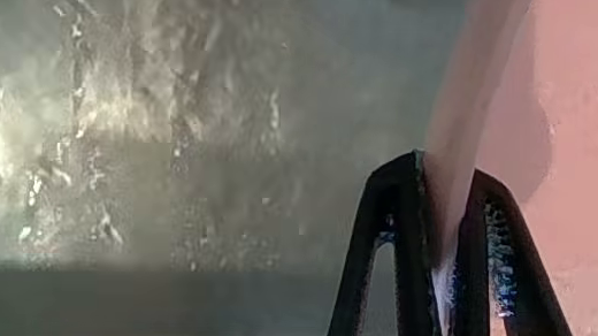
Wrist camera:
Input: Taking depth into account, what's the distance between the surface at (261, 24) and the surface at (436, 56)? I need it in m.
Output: 0.114
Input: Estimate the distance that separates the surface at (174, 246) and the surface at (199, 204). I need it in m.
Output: 0.026
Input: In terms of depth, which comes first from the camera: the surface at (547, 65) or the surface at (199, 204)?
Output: surface at (547, 65)
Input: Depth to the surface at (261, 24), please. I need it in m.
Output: 0.393
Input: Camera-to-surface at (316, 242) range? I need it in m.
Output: 0.437
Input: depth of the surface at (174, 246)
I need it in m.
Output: 0.397
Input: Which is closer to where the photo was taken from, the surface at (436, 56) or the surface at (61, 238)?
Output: surface at (61, 238)
